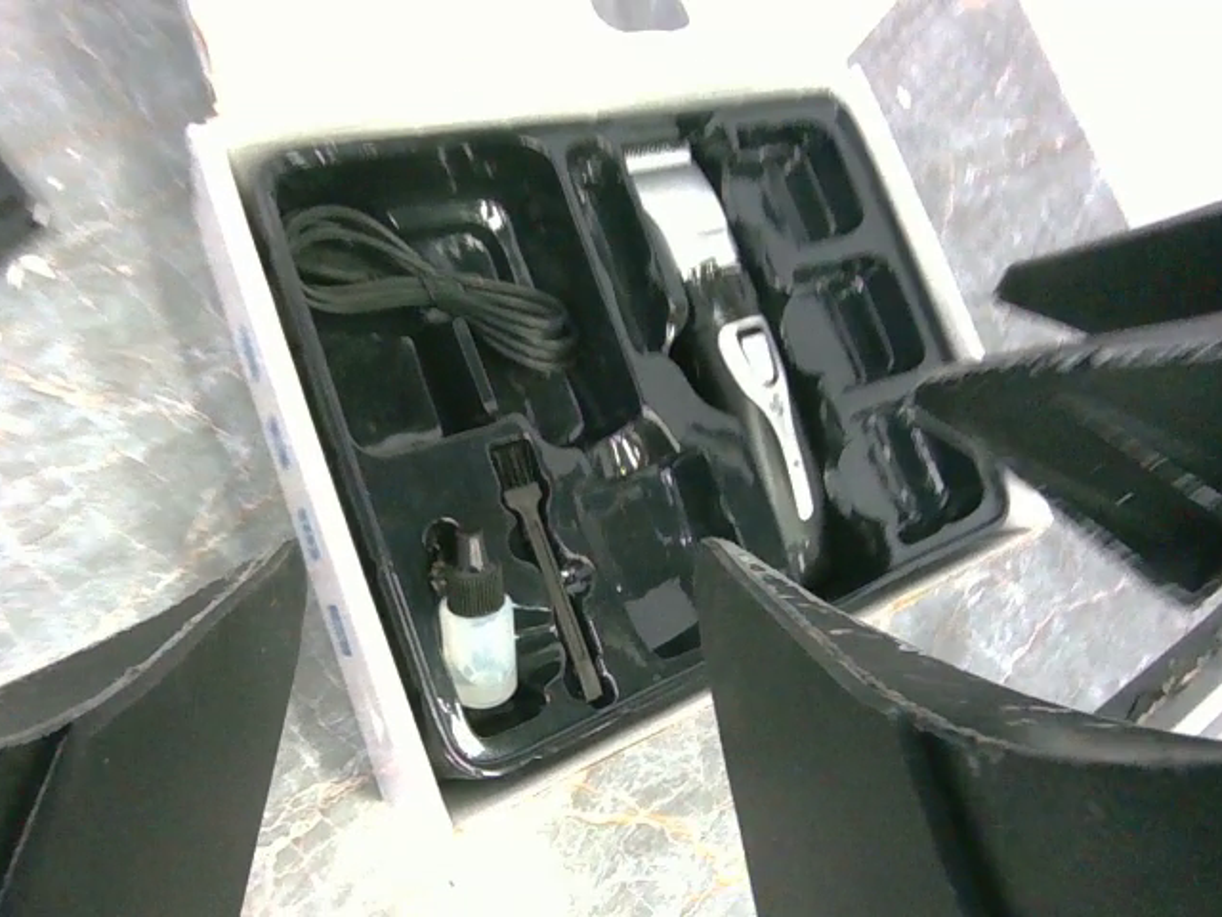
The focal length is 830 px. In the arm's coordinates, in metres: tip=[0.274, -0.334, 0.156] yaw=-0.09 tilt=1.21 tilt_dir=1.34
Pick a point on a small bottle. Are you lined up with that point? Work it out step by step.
Small bottle: pixel (478, 610)
Where the gripper would land if it went straight down: (390, 616)
Error right in the picture ≈ 0.026 m
Error up in the picture ≈ 0.002 m
Picture right, in the arm's axes = (cos(yaw), sin(yaw)) = (cos(-0.09), sin(-0.09)) = (0.996, -0.090)
Picture up, in the arm's axes = (-sin(yaw), cos(yaw)) = (0.090, 0.996)
Move = error right · picture right + error up · picture up = 0.026 · (0.996, -0.090) + 0.002 · (0.090, 0.996) = (0.026, 0.000) m
New position = tip + move = (0.274, -0.334) + (0.026, 0.000) = (0.300, -0.334) m
Distance to move = √(0.026² + 0.000²) = 0.026 m
Lined up (within 0.02 m)? 0.026 ≥ 0.02, so no
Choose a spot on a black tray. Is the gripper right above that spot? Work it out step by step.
Black tray: pixel (512, 209)
Where the gripper would land if it went straight down: (390, 616)
Error right in the picture ≈ 0.045 m
Error up in the picture ≈ 0.154 m
Picture right, in the arm's axes = (cos(yaw), sin(yaw)) = (cos(-0.09), sin(-0.09)) = (0.996, -0.090)
Picture up, in the arm's axes = (-sin(yaw), cos(yaw)) = (0.090, 0.996)
Move = error right · picture right + error up · picture up = 0.045 · (0.996, -0.090) + 0.154 · (0.090, 0.996) = (0.059, 0.149) m
New position = tip + move = (0.274, -0.334) + (0.059, 0.149) = (0.333, -0.185) m
Distance to move = √(0.059² + 0.149²) = 0.160 m
Lined up (within 0.02 m)? 0.160 ≥ 0.02, so no
